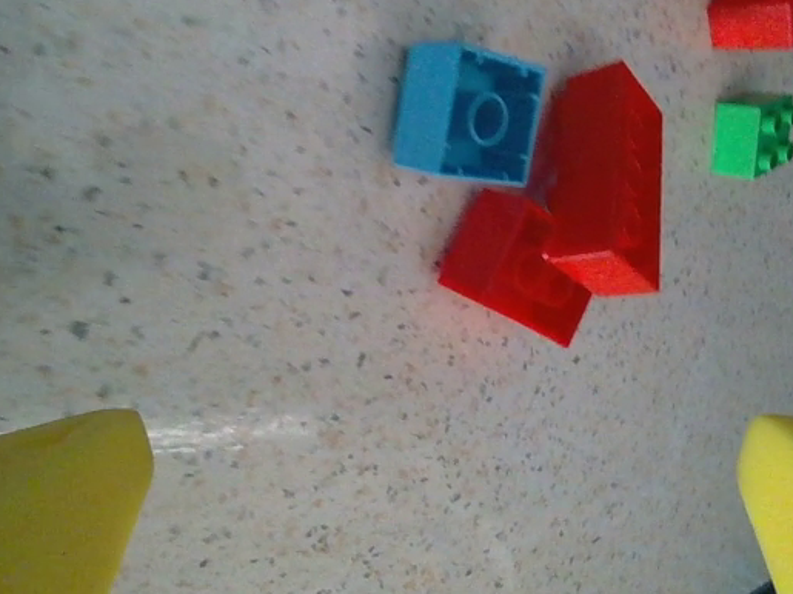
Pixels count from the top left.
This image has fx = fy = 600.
Operator: Turning the picture a quarter turn clockwise, is the green lego at (753, 123) then below or above the long red plastic brick at (493, 263)?
Robot: Below
Operator: Which would be the incorrect pick if the instruction was 'take the one on the left in this view', the long red plastic brick at (493, 263) or the green lego at (753, 123)?
Robot: The green lego
Operator: Cropping slivers off the image's upper edge, which object is lost sooner, the small blue studded plastic brick at (470, 100) or the long red plastic brick at (493, 263)?
Robot: The small blue studded plastic brick
Operator: Would a line sliding down from the top of the photo reach the long red plastic brick at (493, 263) before the green lego at (753, 123)?
Robot: No
